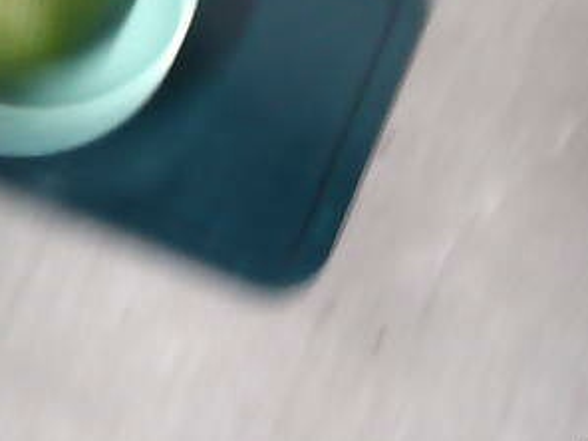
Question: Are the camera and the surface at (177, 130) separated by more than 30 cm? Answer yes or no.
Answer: yes

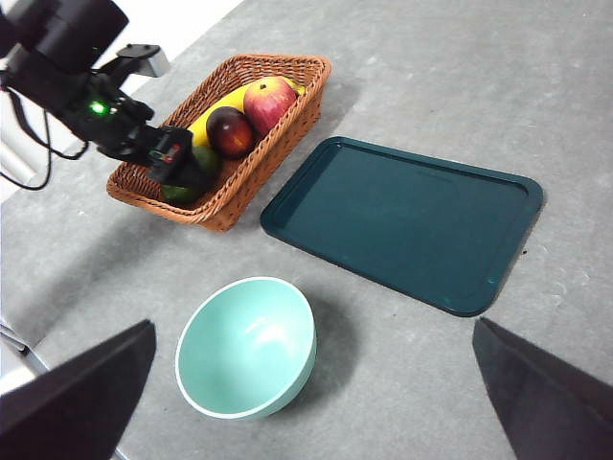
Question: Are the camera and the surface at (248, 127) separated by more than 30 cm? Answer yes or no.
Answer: yes

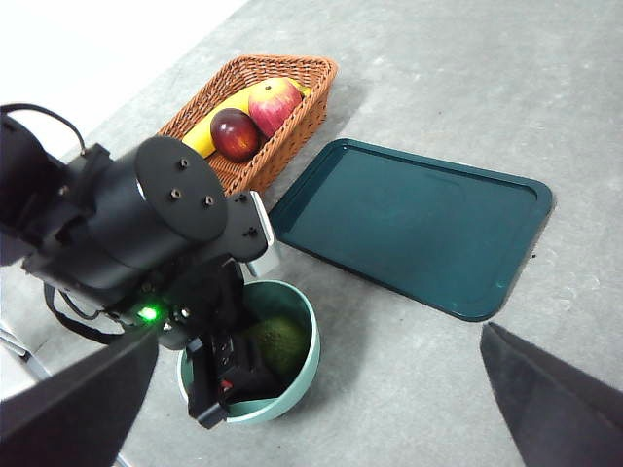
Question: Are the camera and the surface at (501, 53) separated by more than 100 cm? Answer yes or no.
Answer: no

